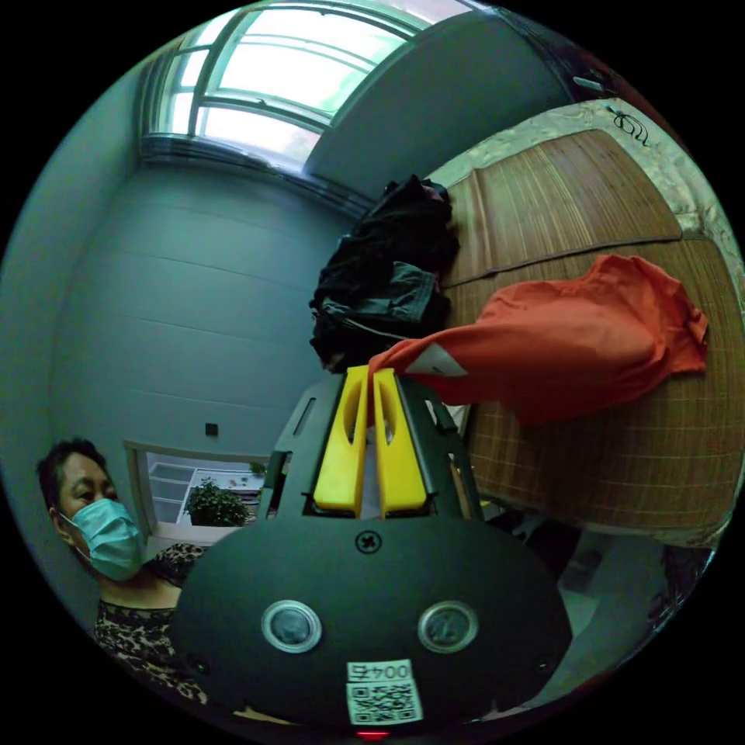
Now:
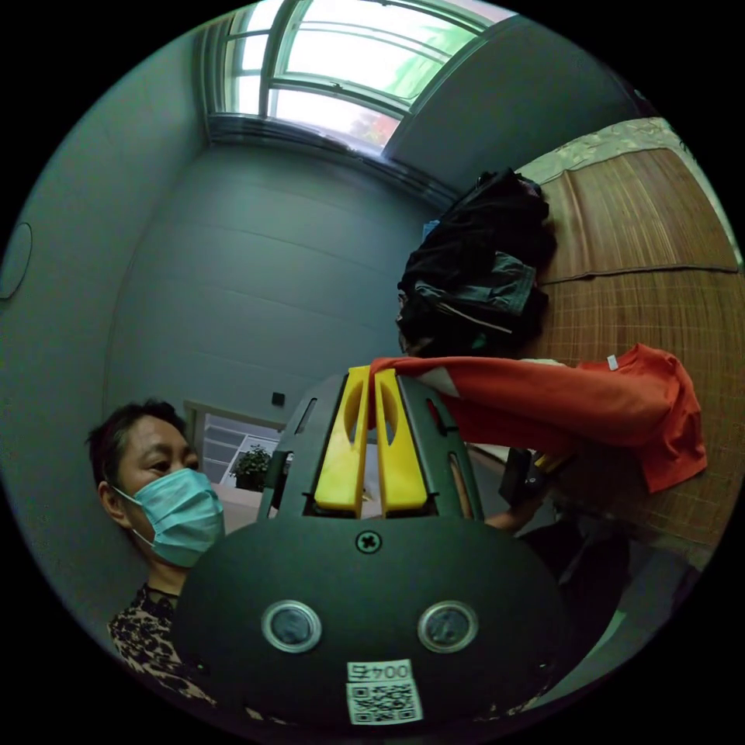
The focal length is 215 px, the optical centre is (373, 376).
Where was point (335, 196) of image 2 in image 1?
[256, 216]
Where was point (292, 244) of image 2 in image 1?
[214, 268]
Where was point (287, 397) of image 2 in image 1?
[220, 427]
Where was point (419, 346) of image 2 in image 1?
[332, 363]
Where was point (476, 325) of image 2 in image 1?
[380, 337]
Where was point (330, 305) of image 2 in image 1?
[253, 328]
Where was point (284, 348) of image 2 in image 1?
[211, 376]
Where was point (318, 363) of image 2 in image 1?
[247, 388]
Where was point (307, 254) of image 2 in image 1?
[228, 277]
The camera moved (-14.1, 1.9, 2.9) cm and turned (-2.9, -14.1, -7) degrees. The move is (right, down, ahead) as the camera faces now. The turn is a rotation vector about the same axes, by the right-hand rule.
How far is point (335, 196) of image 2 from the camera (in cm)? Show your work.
Same point in image 1: (256, 216)
Lens distortion: too large to triangulate
Depth: about 151.4 cm
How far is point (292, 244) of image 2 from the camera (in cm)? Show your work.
Same point in image 1: (214, 268)
Lens distortion: too large to triangulate
Depth: about 144.9 cm
